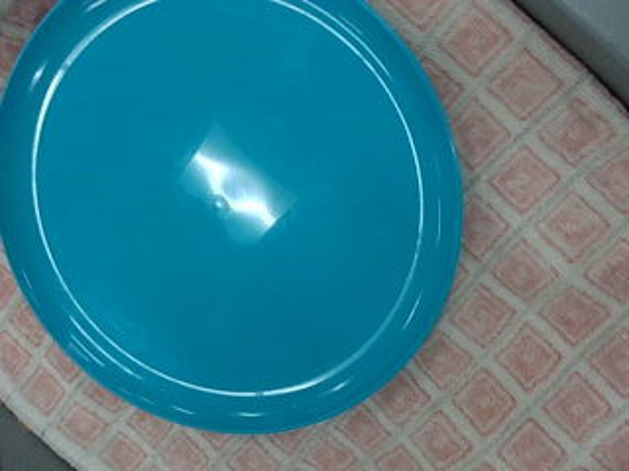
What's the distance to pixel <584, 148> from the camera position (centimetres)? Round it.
19 centimetres
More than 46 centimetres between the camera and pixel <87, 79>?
no
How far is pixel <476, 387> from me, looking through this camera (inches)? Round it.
9 inches
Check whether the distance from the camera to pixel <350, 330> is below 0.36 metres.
yes
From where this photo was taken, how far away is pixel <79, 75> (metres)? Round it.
0.22 metres
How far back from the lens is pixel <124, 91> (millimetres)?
221 millimetres
